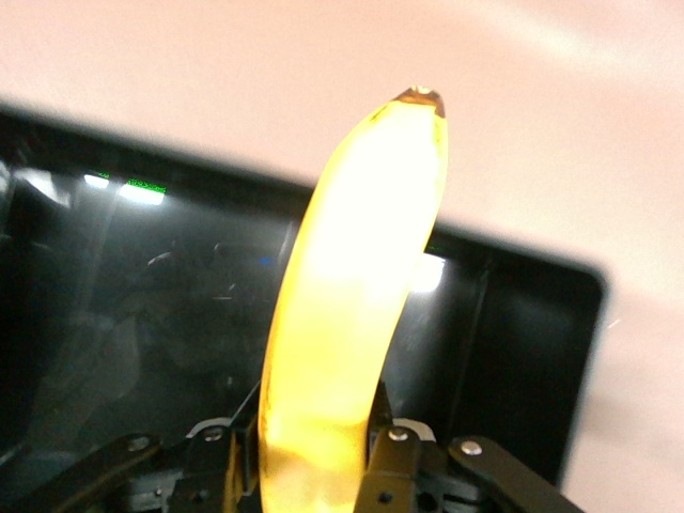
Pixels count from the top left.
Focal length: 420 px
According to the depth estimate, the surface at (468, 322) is 11.0 in from the camera.
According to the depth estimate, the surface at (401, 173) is 4.0 in from the camera.
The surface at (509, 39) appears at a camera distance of 11.0 in.
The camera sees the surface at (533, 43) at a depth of 11.1 in.
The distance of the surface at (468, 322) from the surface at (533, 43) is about 7.8 in.
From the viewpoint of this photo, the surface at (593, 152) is 11.5 in away.
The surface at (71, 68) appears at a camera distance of 9.4 in.
